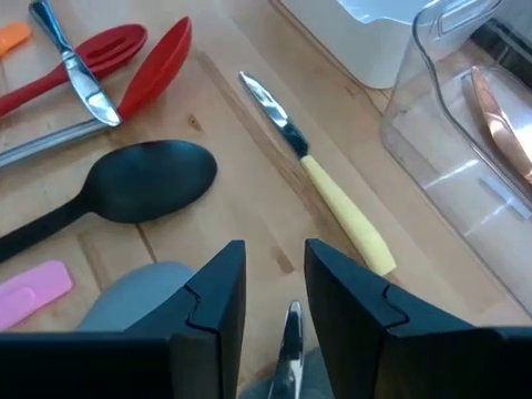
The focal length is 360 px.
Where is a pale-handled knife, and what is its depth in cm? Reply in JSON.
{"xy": [361, 232], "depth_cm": 26.3}
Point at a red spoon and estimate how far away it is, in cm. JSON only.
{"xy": [108, 51], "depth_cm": 34.7}
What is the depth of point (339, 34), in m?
0.310
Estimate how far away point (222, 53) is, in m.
0.348
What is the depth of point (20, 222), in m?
0.285
